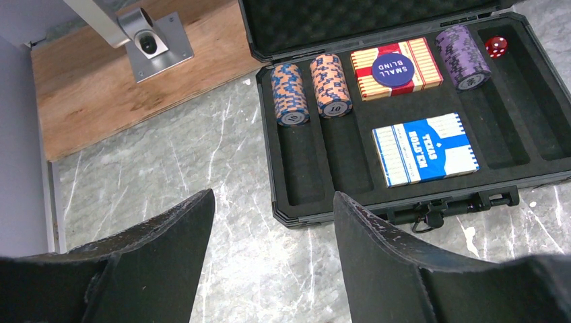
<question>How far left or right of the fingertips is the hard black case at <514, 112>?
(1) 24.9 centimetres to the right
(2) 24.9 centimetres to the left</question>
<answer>1</answer>
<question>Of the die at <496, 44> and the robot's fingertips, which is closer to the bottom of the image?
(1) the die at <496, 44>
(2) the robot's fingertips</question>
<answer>2</answer>
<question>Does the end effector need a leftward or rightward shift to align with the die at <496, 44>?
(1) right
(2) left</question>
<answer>1</answer>
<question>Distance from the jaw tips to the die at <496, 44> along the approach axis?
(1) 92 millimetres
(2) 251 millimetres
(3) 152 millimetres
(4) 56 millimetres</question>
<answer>2</answer>
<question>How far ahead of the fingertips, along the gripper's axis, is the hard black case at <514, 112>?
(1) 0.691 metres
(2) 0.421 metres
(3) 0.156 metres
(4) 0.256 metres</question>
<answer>3</answer>
